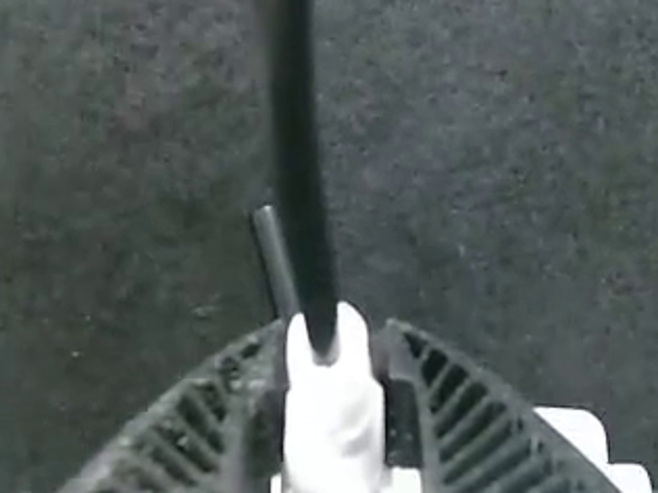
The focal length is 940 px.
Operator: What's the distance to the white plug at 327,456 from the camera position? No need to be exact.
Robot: It's roughly 12 centimetres from the lens.
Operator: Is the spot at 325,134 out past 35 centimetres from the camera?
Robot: Nope.
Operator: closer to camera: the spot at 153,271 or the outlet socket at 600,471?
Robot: The outlet socket at 600,471 is nearer.
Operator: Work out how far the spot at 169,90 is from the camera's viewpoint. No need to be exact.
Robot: Maybe 18 centimetres.
